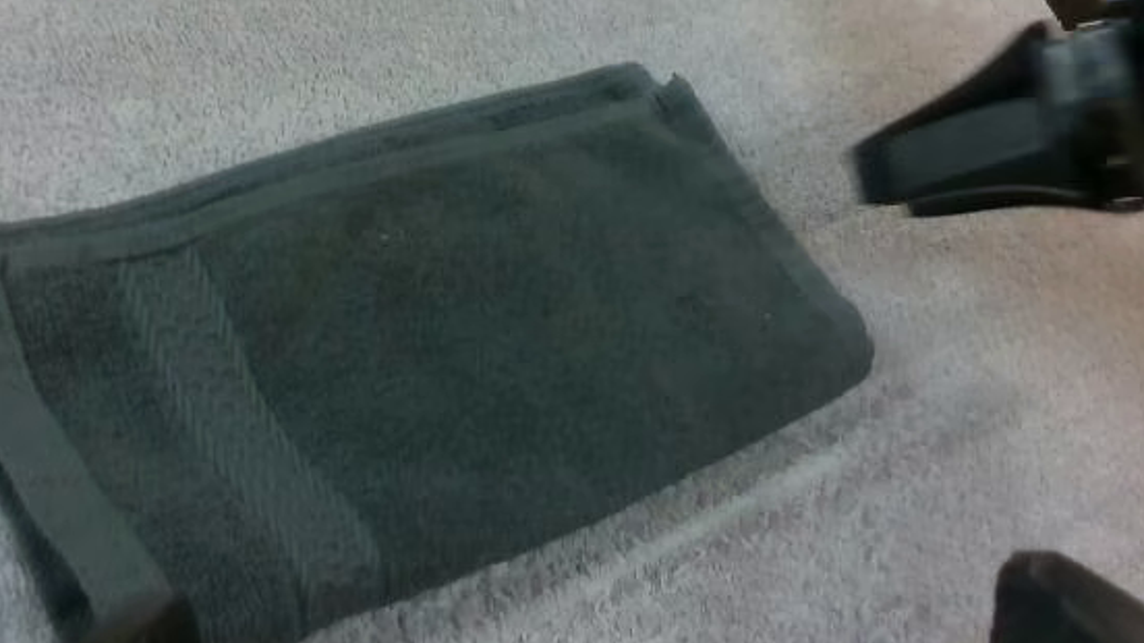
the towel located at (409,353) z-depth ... 38cm
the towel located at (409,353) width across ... 15cm
